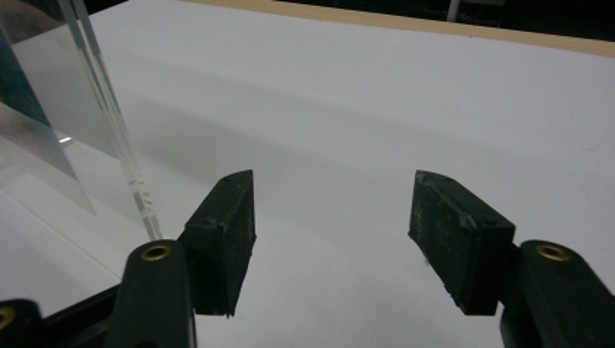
> From the camera's viewpoint, is point column 374, row 239 closer in than point column 518, row 293? Return a boolean.
False
> Estimate how far from the lens point column 369, row 47 is. Report lengths in centimeters. Tell me briefly.
Estimated at 37.6 cm.
> Could you check if point column 406, row 142 is closer to the camera than 20 cm? Return a boolean.
False
> What's the depth to point column 319, row 263 in centimeters? Tell me briefly.
19.1 cm.
